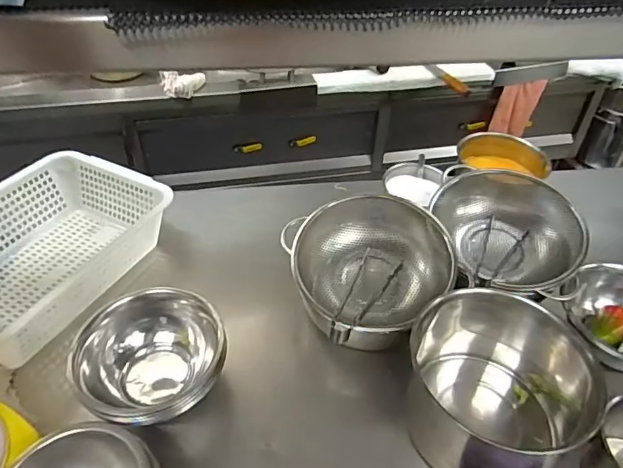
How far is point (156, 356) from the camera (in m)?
0.544
